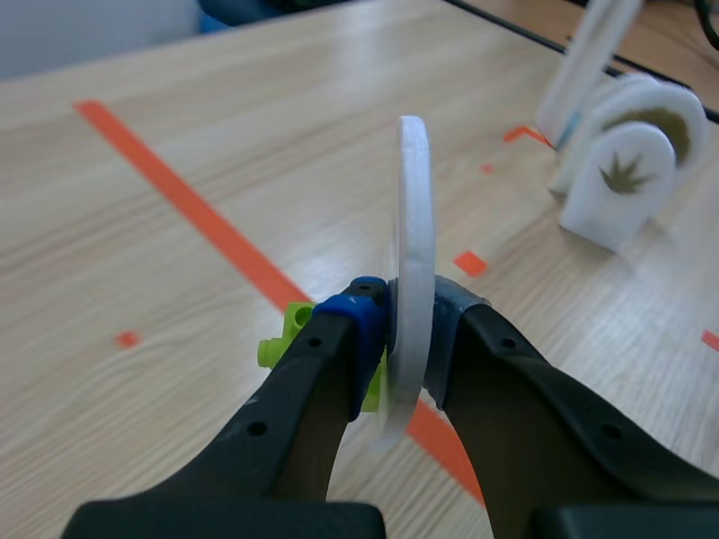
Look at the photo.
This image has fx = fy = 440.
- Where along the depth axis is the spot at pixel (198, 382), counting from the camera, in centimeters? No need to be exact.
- 23 centimeters
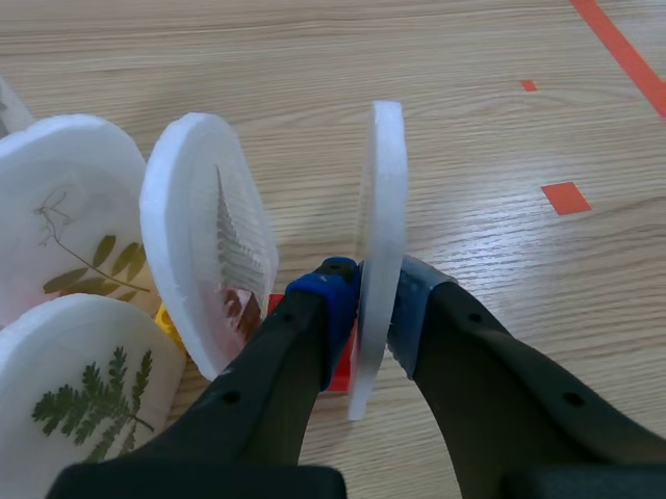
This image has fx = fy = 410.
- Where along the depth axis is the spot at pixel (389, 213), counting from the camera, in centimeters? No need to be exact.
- 10 centimeters
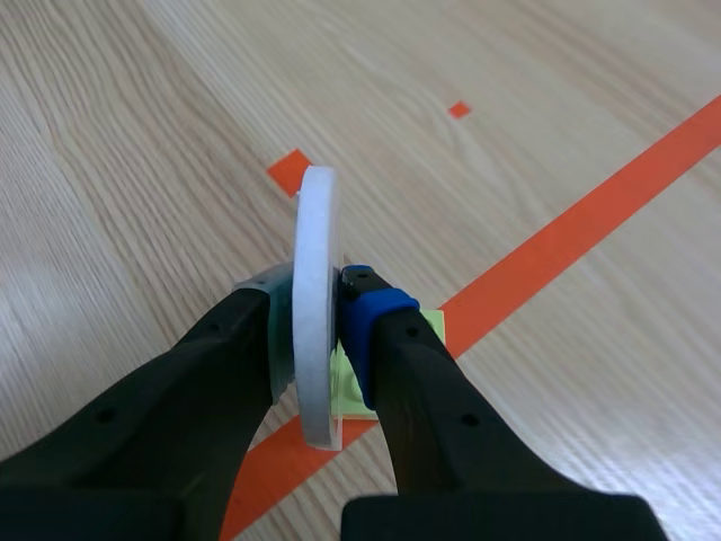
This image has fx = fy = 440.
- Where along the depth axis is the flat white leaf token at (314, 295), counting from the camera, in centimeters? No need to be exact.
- 9 centimeters
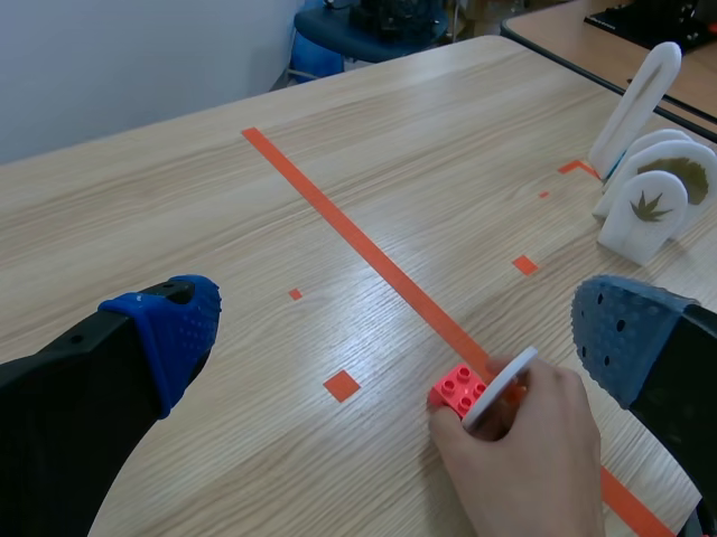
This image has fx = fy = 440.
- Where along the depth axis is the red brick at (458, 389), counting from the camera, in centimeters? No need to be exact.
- 31 centimeters
